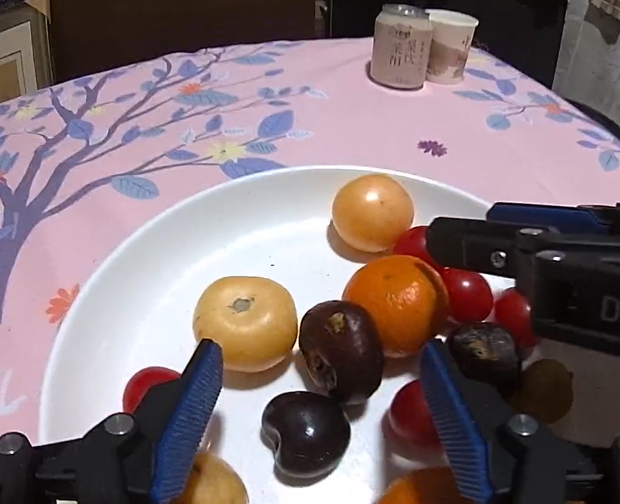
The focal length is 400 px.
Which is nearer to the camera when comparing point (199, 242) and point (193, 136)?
point (199, 242)

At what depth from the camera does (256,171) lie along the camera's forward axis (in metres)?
0.29

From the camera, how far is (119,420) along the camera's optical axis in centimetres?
7.5

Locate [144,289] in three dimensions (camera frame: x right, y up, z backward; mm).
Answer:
(-80, -18, -180)

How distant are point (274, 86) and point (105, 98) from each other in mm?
196

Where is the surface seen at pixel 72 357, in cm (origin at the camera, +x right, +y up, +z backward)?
(-10.0, -4.4, -14.0)

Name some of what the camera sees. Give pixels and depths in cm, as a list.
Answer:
- dark cherry (305, 436): 12.7 cm

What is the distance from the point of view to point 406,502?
0.320 feet

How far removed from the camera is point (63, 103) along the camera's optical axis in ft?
1.25

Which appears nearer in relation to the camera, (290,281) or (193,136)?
(290,281)

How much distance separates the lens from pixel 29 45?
32.76 inches

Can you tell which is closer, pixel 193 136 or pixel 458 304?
pixel 458 304

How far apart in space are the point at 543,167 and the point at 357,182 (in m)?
0.22

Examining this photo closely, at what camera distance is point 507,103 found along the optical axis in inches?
16.06

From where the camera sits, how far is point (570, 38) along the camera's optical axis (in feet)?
4.03

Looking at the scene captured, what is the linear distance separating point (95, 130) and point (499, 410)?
1.293 ft

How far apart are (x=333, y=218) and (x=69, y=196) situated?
203 millimetres

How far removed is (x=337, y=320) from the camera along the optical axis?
0.14m
